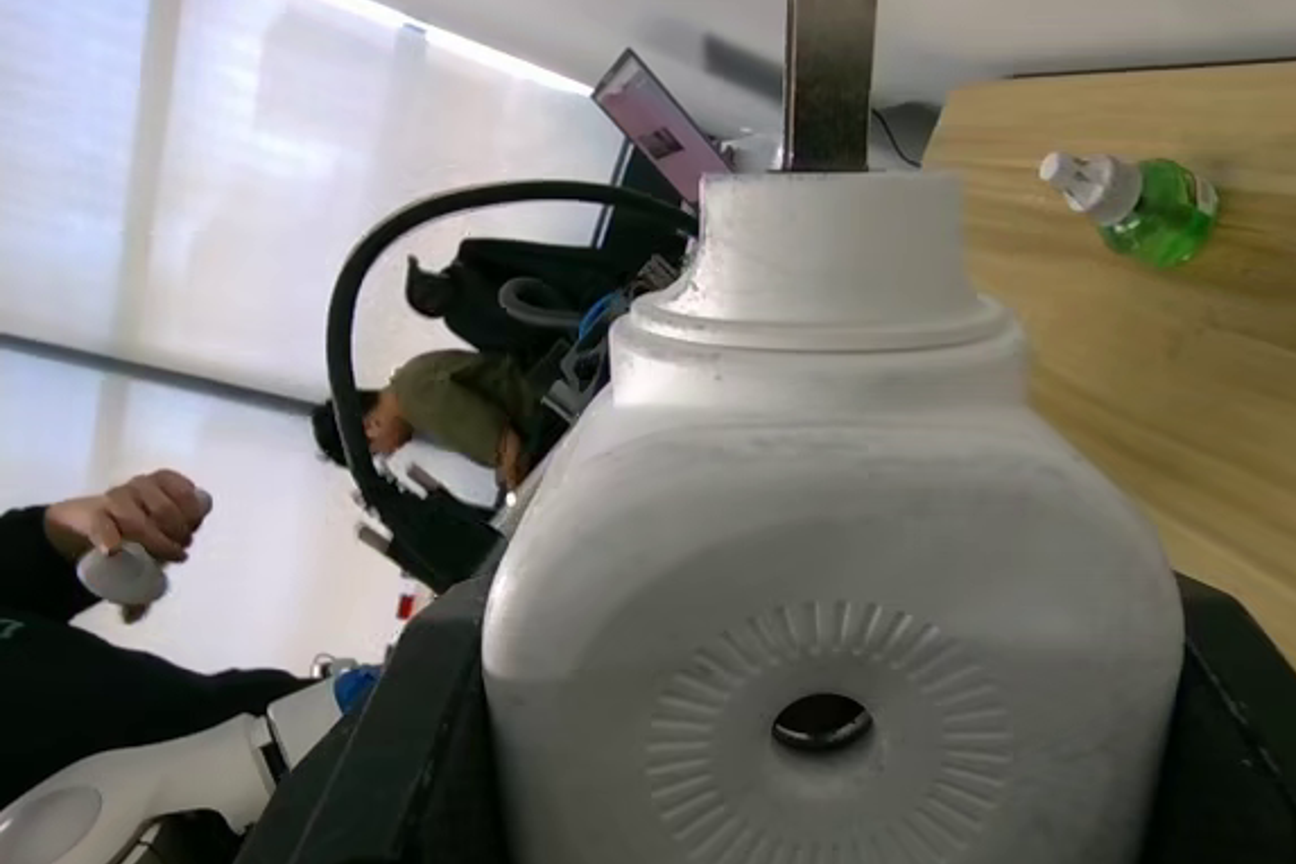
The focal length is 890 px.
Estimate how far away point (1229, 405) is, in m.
0.360
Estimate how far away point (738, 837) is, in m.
0.074
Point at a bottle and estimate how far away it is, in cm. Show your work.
Position in the image: (1154, 206)
Opposite edges: (1042, 167), (1209, 231)
Span in pixels = sqrt((1209 - 1042)^2 + (231 - 167)^2) = 179 px
True span: about 8.0 cm
Depth = focal length * true span / span in pixels = 890 * 8.0 / 179 = 39.8 cm
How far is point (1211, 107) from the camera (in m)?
0.406
